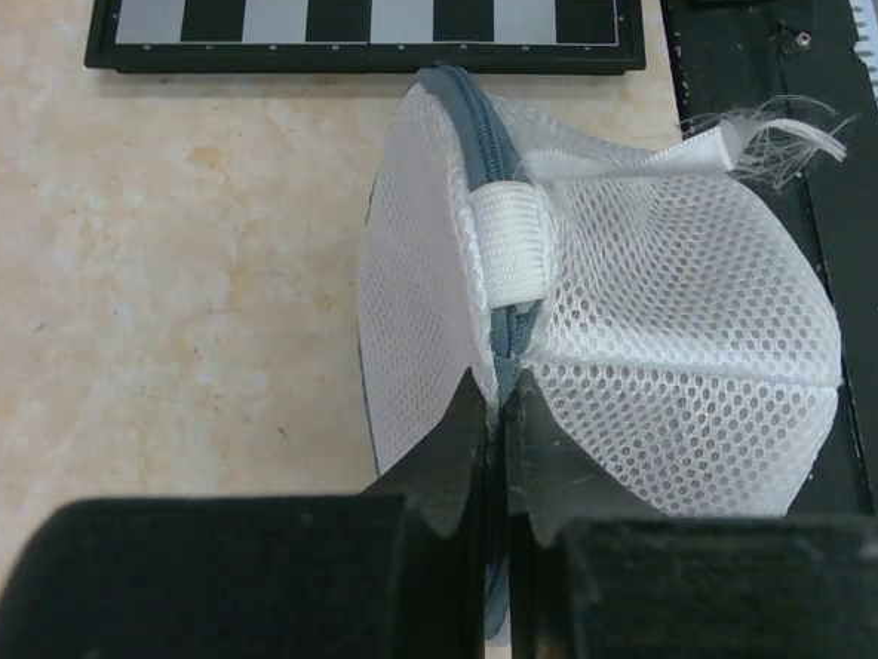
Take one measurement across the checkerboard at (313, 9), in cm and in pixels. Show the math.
Actual size ≈ 31.4 cm
Edges: (95, 9), (638, 9)
Size in the image = 638 − 95 = 543 px
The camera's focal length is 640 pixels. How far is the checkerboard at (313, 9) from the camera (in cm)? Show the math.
Depth = focal length × actual size / size in the image = 640 × 31.4 / 543 = 37.0 cm
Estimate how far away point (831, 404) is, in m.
0.18
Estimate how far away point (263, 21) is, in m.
0.37
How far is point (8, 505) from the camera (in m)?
0.32
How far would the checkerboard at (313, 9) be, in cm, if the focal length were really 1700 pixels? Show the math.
Depth = focal length × actual size / size in the image = 1700 × 31.4 / 543 = 98.3 cm
